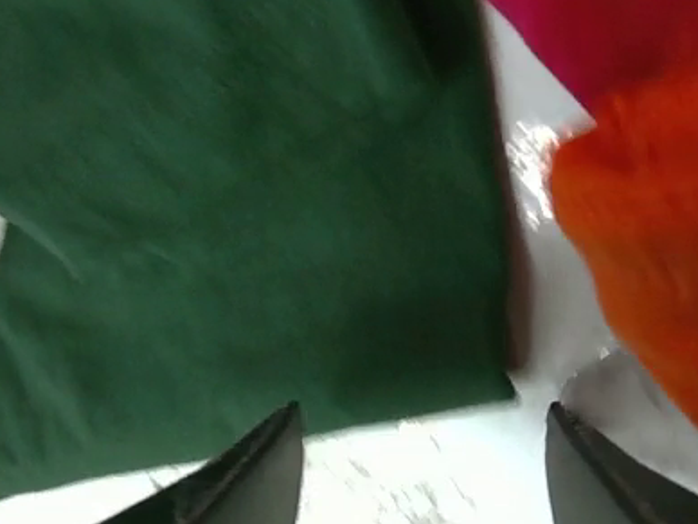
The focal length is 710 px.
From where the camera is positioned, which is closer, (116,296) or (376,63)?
(376,63)

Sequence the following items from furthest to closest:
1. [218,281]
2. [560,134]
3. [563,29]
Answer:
[218,281]
[560,134]
[563,29]

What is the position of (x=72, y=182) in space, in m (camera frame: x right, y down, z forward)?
(-0.066, -0.019, 0.181)

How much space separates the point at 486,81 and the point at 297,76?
1.48 inches

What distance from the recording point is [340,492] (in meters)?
0.192

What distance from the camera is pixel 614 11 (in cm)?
8.3

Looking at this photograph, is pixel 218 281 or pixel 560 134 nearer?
pixel 560 134

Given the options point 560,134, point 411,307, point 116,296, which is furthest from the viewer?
point 116,296

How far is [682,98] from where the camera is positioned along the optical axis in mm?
64

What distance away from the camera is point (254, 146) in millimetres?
155

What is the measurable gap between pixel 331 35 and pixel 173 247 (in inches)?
2.72

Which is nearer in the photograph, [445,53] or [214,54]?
[445,53]

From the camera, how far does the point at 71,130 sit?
177 millimetres

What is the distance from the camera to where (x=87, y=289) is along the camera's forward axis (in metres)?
0.205

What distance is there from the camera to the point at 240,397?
0.182 metres

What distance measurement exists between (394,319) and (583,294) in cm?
4.0

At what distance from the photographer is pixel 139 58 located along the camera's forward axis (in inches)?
6.39

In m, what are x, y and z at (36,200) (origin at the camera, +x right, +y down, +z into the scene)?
(-0.077, -0.015, 0.187)

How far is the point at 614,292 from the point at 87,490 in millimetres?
261

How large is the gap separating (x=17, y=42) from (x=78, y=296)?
0.223 feet

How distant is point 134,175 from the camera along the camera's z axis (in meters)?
0.173

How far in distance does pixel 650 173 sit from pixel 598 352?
3.04 inches

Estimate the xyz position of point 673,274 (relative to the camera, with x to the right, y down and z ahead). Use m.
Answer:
(0.030, 0.001, 0.063)
